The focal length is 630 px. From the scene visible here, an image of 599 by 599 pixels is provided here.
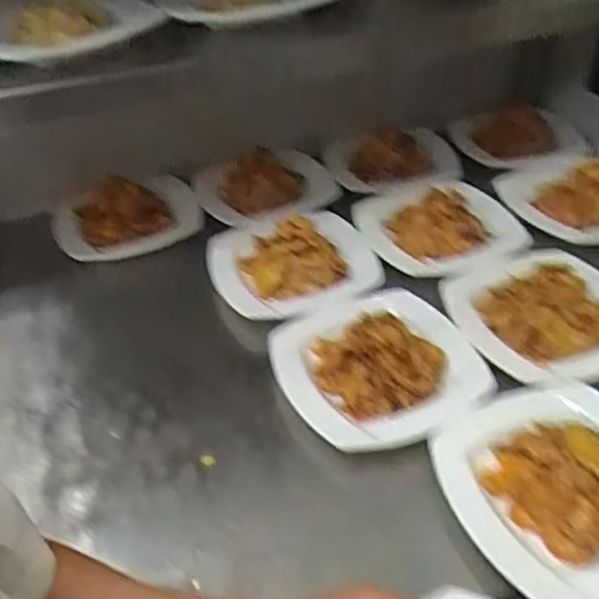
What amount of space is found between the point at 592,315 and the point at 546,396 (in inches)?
4.52

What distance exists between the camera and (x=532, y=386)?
0.623 metres

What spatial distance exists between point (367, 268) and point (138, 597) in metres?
0.501

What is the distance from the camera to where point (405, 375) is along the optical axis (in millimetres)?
614

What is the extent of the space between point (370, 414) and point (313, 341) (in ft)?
0.356

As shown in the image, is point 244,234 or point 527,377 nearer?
point 527,377

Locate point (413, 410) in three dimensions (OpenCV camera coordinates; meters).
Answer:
(0.112, 0.108, 0.617)

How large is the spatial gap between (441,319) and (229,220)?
12.98 inches

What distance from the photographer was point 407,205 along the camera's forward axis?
2.703 feet

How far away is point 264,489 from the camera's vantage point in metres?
0.596

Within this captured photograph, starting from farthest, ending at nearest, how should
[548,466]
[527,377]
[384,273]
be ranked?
[384,273] > [527,377] > [548,466]

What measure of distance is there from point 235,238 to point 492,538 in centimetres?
48.1

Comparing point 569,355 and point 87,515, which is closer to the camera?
point 87,515

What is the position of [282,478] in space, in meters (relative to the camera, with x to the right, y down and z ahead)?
(-0.016, 0.170, 0.599)

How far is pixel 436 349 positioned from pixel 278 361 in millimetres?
164

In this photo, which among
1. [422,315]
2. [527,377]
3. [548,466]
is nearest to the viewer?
[548,466]

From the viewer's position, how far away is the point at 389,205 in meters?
0.812

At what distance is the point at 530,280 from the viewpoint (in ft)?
2.279

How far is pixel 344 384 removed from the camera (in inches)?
25.73

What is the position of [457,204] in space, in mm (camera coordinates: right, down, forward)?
(200, -120, 800)

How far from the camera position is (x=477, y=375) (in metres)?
0.629

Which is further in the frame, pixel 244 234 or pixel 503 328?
pixel 244 234

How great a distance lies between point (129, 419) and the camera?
2.151 ft
